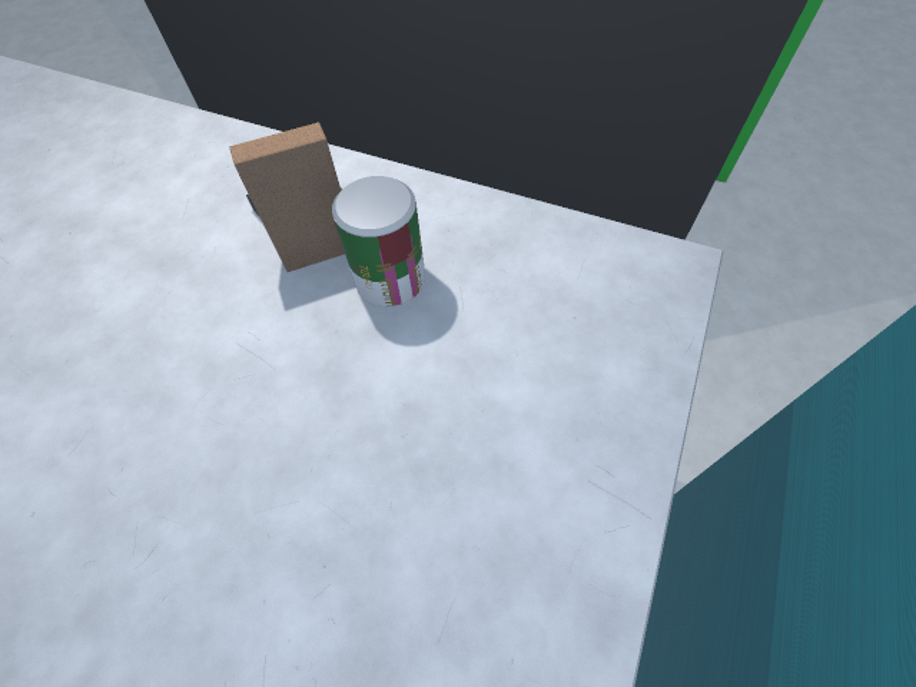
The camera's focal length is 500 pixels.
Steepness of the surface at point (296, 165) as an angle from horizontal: 90°
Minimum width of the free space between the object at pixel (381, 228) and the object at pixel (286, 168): 21mm
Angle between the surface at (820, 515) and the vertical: 0°
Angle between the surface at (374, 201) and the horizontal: 0°
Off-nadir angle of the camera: 31°
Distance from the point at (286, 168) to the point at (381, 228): 106mm
